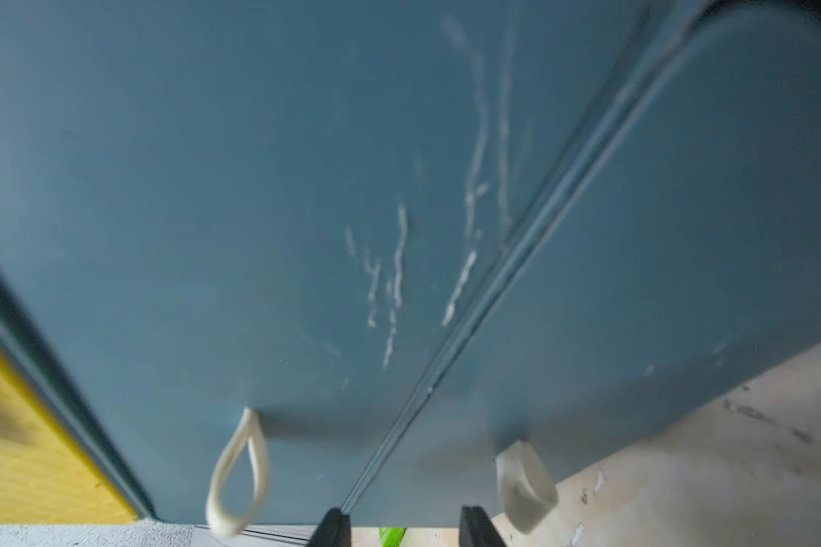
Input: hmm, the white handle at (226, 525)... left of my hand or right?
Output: Left
